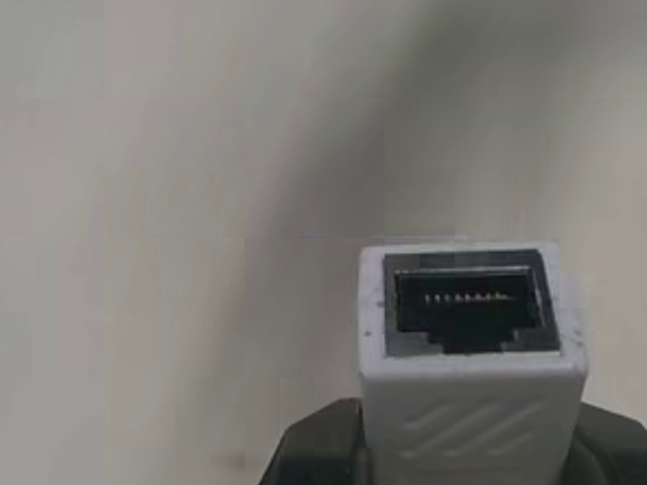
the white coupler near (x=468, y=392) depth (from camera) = 76 millimeters
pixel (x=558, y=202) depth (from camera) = 222 millimeters
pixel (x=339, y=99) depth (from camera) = 251 millimeters
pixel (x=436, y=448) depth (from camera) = 81 millimeters
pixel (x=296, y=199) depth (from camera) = 219 millimeters
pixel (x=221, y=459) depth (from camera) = 162 millimeters
